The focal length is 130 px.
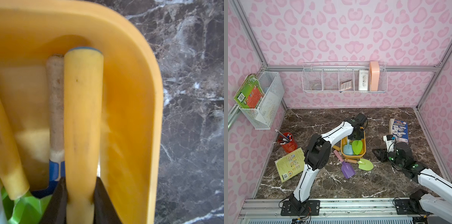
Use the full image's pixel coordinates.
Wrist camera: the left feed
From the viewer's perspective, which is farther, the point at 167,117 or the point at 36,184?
the point at 167,117

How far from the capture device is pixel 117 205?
0.435ft

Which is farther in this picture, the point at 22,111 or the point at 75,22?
the point at 22,111

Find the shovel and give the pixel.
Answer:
(83, 115)

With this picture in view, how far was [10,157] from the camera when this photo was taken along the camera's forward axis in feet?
0.294

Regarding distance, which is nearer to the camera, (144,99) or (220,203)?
(144,99)

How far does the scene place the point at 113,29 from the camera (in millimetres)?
67

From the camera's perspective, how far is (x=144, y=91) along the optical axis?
3.44 inches

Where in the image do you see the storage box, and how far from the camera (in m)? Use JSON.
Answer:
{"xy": [149, 80], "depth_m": 0.081}

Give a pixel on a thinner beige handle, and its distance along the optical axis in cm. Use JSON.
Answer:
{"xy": [56, 99], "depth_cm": 9.8}

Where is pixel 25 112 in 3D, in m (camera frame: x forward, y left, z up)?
(0.106, 0.081, 0.000)

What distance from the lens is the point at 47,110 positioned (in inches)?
4.48

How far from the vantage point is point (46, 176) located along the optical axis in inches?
4.89

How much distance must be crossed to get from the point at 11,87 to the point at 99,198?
10.8 cm

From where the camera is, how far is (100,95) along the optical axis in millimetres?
70

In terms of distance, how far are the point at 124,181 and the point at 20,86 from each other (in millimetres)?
123

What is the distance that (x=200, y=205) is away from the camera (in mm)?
236

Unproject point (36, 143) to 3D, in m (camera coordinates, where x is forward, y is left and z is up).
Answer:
(0.115, 0.075, -0.030)

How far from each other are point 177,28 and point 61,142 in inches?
6.61

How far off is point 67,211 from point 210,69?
0.212m
